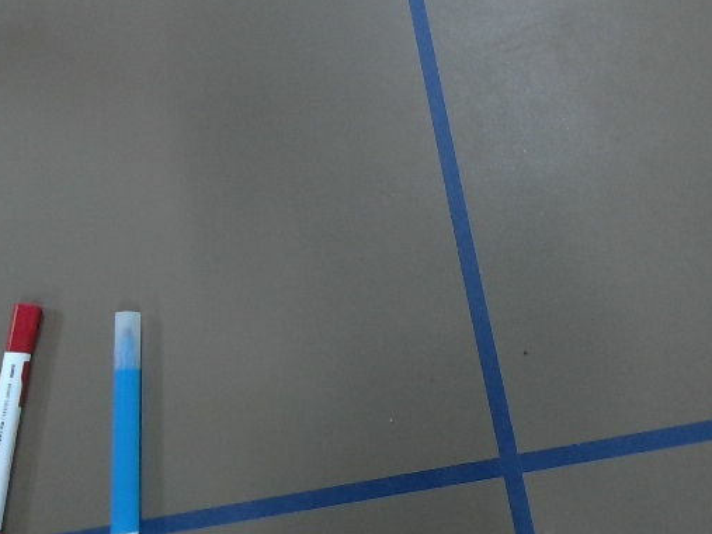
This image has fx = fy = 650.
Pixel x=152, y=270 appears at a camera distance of 42.5 centimeters.
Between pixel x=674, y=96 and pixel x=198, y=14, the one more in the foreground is pixel x=674, y=96.
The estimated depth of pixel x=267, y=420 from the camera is 38.9 centimeters.
